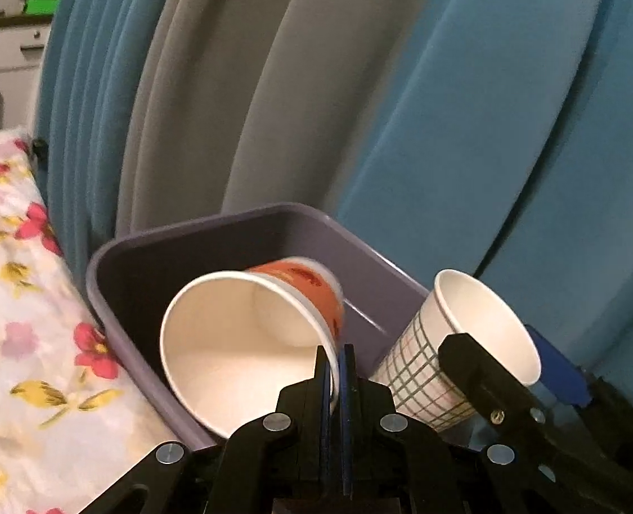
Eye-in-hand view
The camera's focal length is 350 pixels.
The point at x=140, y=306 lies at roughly 21.0 cm from the camera.
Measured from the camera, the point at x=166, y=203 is 37.1 cm away.
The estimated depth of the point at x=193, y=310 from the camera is 12.5 cm.
